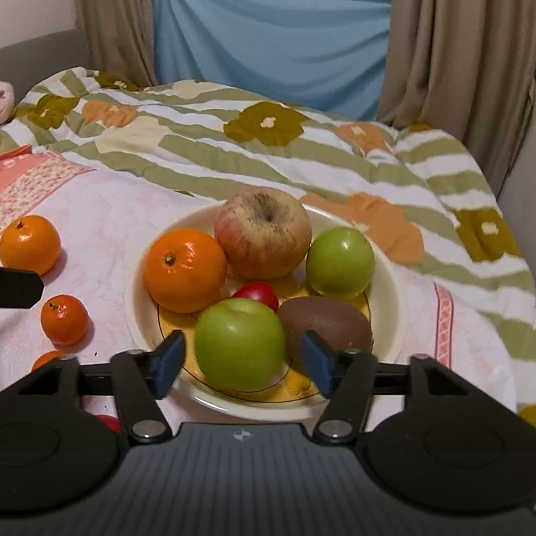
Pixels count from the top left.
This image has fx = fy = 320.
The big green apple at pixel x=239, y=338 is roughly 4.8 centimeters across.
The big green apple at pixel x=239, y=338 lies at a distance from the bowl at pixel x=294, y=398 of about 6.4 centimeters.
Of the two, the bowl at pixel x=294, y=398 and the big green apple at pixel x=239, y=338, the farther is the bowl.
